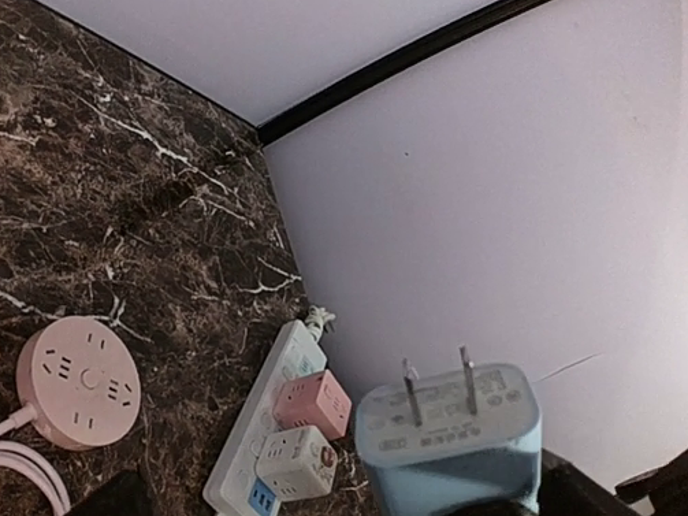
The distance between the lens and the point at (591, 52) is 0.684m.
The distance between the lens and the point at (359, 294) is 0.808m.
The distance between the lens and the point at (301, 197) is 0.876m.
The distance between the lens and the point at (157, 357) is 0.417m.
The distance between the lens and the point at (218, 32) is 0.622m.
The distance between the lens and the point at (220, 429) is 0.453m.
